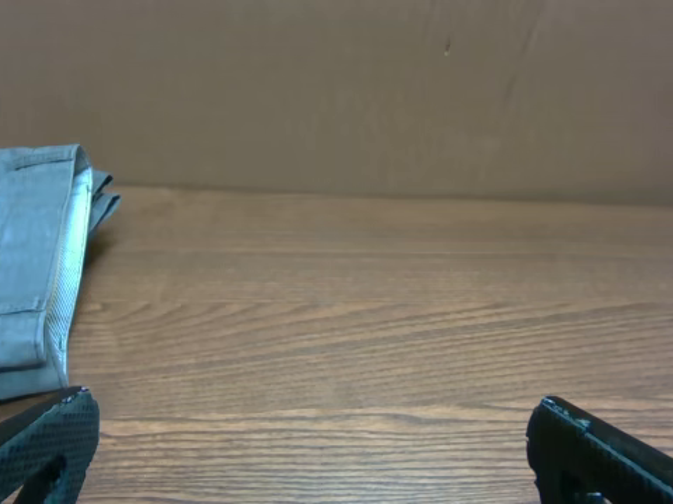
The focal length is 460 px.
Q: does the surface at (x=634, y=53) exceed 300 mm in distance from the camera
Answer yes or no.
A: yes
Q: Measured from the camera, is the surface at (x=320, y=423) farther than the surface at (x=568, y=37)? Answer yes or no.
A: no
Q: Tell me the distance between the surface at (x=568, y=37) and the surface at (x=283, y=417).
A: 559 mm
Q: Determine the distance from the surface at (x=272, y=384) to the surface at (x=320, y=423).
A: 46 mm
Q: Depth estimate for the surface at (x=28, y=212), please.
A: 324 mm
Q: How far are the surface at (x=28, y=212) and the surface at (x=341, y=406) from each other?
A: 268 mm
